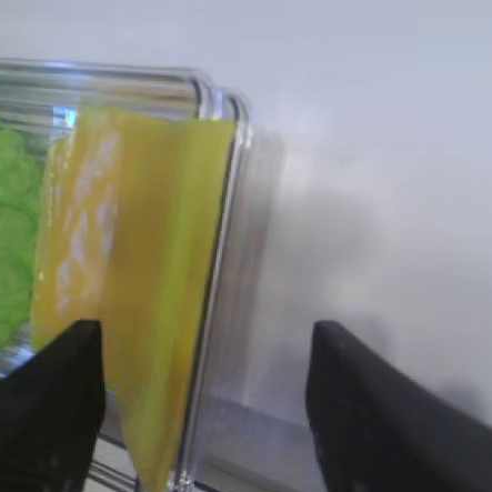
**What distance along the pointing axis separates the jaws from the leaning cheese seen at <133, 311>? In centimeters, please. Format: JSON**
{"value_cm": 4.7}

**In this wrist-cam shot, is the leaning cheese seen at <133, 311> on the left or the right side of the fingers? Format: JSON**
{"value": "left"}

